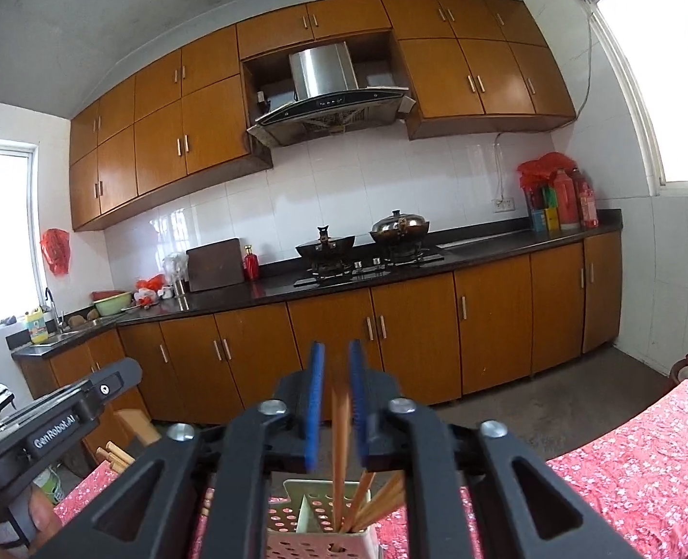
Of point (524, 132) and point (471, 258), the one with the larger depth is point (524, 132).
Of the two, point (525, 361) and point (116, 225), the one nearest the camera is point (525, 361).
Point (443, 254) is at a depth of 1.5 m.
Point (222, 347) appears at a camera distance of 1.4 m.
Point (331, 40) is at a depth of 1.3 m.
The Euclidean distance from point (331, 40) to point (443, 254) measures 1.4 m.
